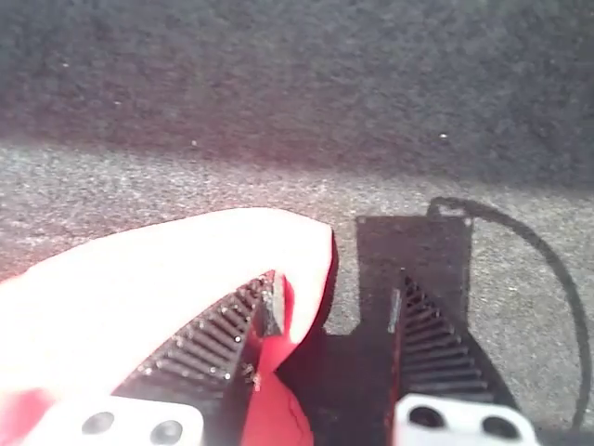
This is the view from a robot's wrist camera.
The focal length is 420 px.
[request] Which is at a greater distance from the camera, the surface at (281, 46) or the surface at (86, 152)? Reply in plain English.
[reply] The surface at (86, 152) sits farther back.
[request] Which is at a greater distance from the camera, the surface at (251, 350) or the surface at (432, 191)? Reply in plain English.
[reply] The surface at (432, 191) sits farther back.
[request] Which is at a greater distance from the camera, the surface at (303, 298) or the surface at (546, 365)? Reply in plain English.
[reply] The surface at (546, 365) sits farther back.
